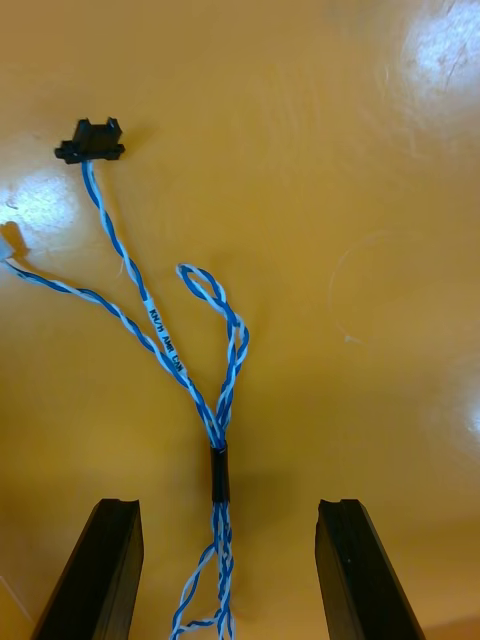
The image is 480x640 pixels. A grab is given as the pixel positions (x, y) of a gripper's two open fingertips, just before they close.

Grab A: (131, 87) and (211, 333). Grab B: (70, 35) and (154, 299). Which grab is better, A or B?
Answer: B

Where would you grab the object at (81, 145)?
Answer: [[72, 59], [120, 287]]

